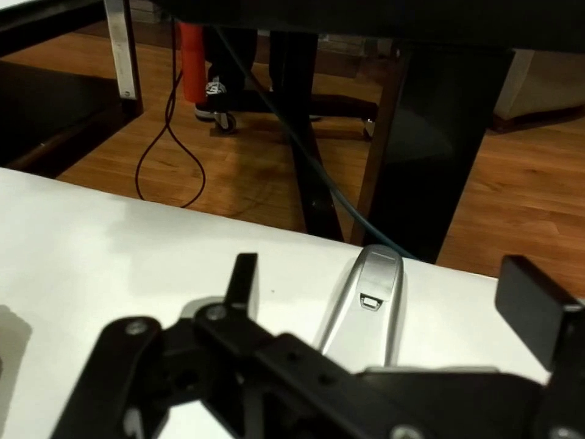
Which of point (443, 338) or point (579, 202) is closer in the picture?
point (443, 338)

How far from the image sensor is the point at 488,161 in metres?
1.621

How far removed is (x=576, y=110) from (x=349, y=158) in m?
1.327

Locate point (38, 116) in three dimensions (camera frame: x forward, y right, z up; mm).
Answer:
(1344, -763, 311)

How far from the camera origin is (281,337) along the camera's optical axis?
98 millimetres

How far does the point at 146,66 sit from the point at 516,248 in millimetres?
1718

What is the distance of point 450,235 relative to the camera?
1.234 metres

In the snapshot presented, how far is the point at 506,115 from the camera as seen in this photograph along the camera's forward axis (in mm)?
1790

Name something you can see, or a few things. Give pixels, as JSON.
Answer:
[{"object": "dark cable", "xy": [346, 206]}]

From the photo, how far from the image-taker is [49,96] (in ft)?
4.821

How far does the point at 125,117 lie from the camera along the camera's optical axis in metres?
1.576

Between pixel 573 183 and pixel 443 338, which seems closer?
pixel 443 338

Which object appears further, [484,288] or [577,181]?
[577,181]

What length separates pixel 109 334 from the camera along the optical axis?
105 millimetres

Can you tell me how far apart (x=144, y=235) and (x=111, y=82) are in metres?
1.461

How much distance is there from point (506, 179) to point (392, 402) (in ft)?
5.321

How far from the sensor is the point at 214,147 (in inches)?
59.06

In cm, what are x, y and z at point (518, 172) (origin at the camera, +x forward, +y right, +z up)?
(157.5, 79.2, 16.4)
